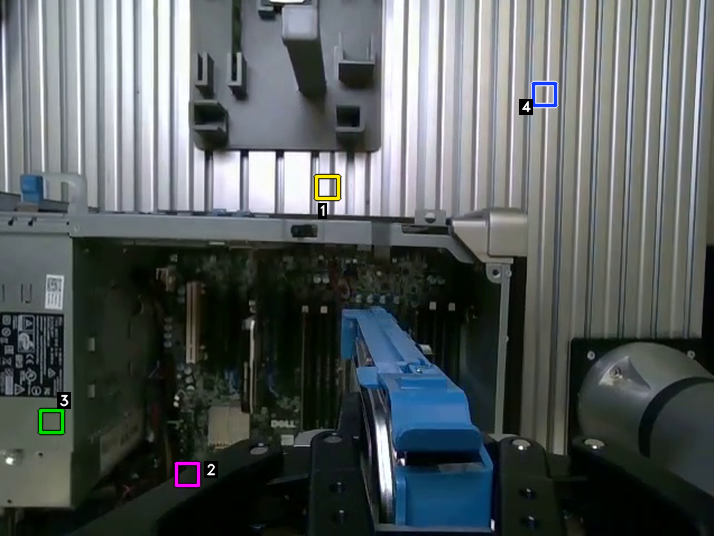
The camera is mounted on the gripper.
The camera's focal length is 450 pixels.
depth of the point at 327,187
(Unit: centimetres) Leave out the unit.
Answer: 49.8
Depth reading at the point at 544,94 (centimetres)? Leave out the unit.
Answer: 51.0
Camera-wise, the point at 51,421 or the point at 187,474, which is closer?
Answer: point at 187,474
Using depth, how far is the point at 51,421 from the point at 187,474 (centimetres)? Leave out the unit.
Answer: 31.1
